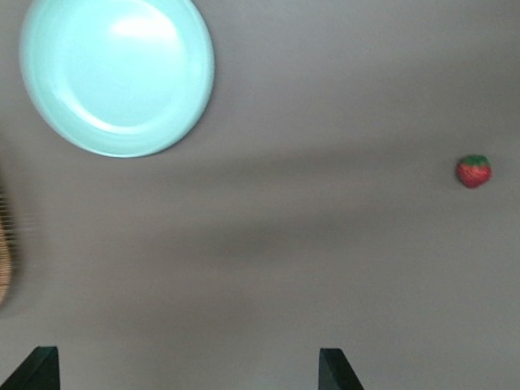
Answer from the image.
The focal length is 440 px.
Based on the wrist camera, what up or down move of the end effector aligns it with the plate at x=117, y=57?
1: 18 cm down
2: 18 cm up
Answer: 2
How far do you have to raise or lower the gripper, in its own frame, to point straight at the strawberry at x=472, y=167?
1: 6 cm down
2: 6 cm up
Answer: 2
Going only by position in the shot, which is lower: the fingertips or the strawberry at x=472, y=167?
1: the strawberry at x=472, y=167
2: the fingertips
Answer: 2
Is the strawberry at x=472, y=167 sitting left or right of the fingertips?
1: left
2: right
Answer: 2
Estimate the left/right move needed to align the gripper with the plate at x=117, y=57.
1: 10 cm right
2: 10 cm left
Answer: 2
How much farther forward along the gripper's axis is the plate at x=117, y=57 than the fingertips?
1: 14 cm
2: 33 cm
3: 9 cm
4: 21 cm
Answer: 2
